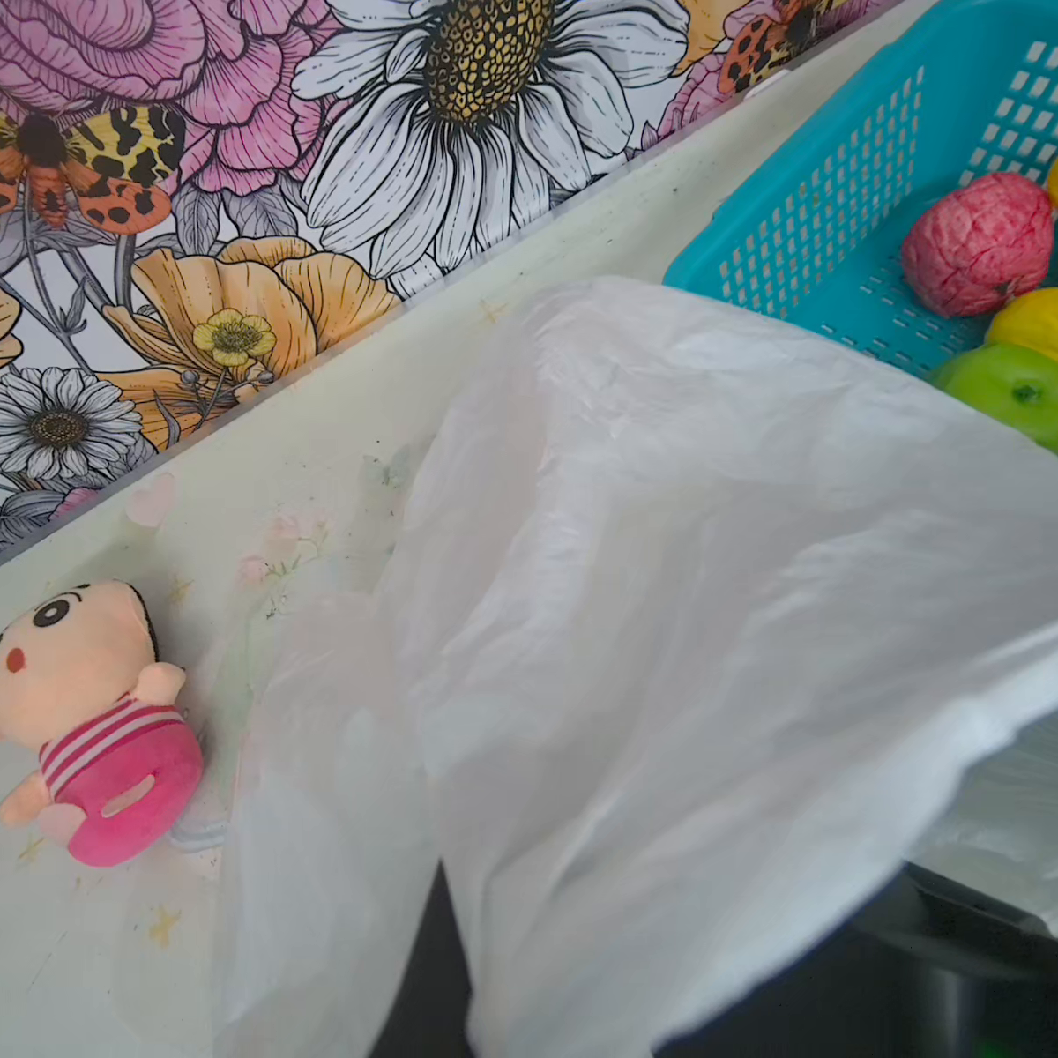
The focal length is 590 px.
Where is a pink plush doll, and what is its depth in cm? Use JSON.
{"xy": [75, 692], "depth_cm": 38.3}
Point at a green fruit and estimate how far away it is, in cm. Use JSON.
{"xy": [1003, 380], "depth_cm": 29.2}
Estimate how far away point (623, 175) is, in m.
0.52
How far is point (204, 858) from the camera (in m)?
0.40
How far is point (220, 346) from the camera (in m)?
0.51
